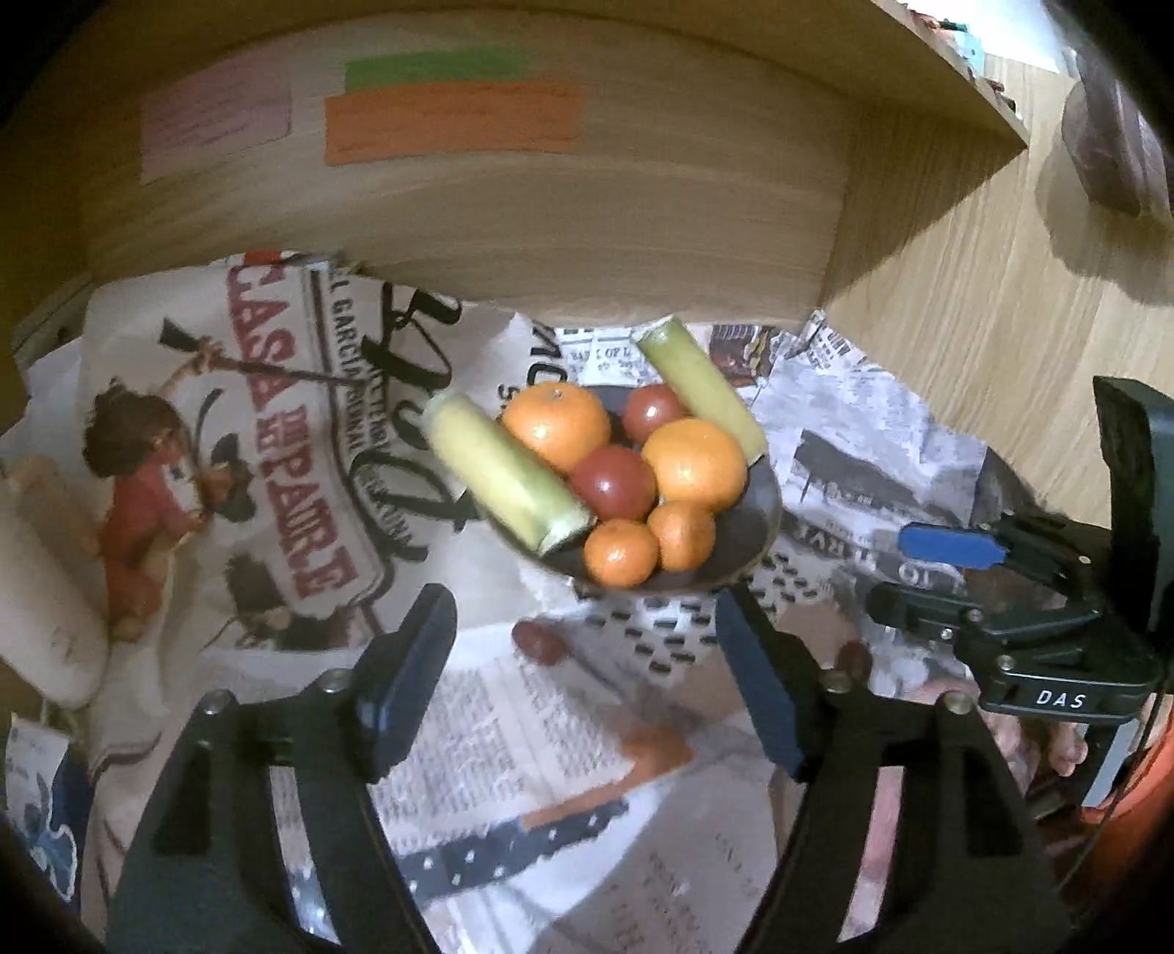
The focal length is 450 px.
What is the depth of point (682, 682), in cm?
19.0
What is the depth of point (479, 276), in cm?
35.2
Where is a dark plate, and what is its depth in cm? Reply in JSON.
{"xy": [760, 514], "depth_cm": 25.9}
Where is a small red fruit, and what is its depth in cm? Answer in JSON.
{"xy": [540, 641], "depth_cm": 19.2}
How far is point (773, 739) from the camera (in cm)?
7.2
